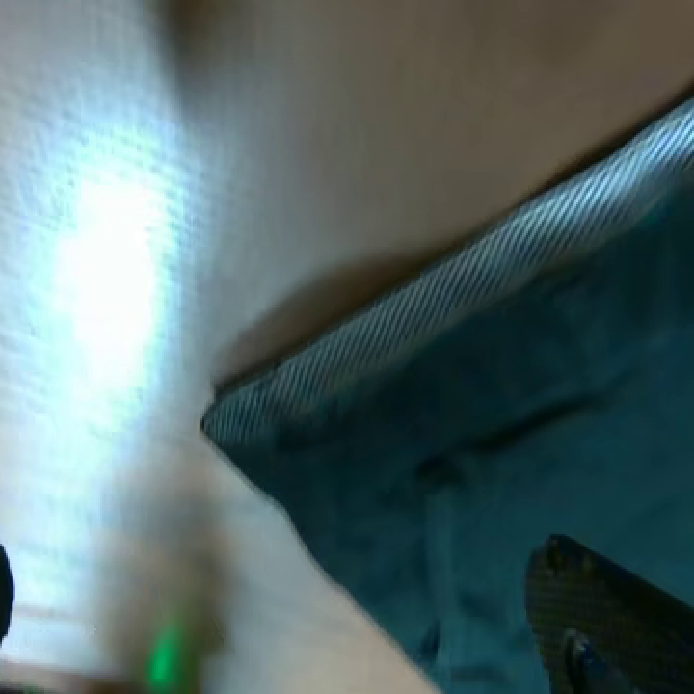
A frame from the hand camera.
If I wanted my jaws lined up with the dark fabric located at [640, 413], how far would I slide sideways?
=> right by 5 inches
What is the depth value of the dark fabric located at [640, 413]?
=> roughly 8 inches
